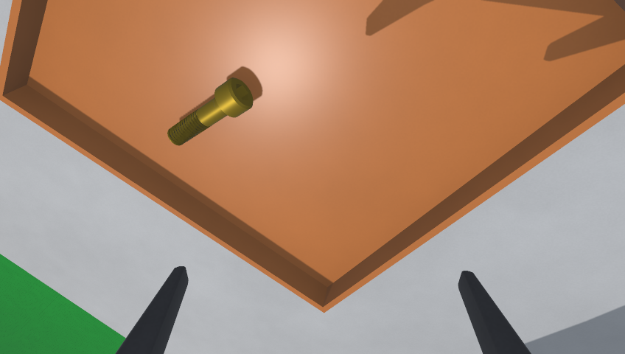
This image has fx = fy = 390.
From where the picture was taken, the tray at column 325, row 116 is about 18.1cm away.
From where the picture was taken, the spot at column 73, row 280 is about 30.5cm away.
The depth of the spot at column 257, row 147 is 19.8cm.
